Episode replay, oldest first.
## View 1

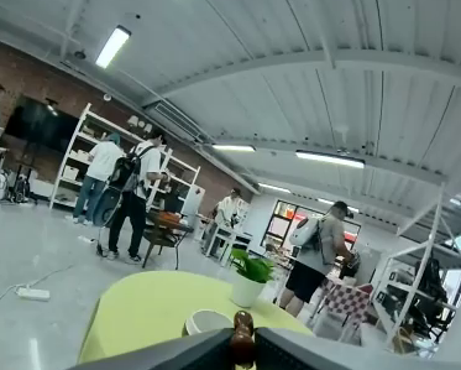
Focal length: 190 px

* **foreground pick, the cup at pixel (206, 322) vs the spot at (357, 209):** the cup at pixel (206, 322)
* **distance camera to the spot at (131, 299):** 0.33 m
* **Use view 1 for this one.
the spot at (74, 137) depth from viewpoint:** 2.86 m
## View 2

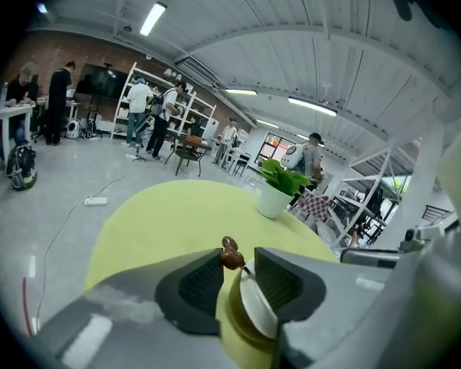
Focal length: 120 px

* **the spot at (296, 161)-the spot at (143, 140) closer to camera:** the spot at (296, 161)
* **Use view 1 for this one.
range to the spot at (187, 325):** 0.23 m
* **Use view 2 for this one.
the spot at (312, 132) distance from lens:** 3.29 m
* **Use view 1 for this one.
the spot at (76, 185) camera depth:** 3.10 m
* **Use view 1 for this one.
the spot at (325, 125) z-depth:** 2.62 m
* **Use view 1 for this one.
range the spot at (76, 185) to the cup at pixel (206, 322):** 4.08 m
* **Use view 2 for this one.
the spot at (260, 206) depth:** 0.35 m
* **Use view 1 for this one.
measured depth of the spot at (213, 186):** 5.43 m
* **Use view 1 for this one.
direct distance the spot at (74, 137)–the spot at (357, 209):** 6.27 m
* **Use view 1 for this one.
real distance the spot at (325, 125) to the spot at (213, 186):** 3.51 m
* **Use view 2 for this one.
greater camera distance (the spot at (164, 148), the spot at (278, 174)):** the spot at (164, 148)
